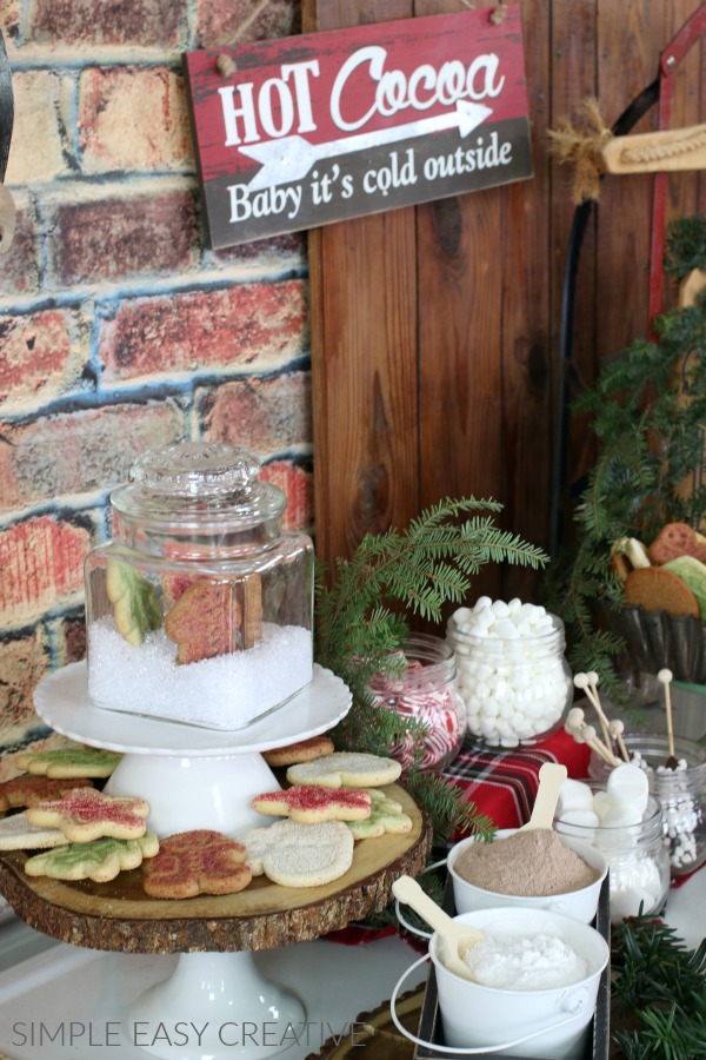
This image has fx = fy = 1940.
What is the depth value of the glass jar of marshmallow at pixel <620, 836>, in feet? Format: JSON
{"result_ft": 4.5}
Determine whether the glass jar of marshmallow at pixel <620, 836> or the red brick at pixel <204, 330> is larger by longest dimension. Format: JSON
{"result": "red brick"}
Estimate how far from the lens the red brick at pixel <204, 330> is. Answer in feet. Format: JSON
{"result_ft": 5.0}
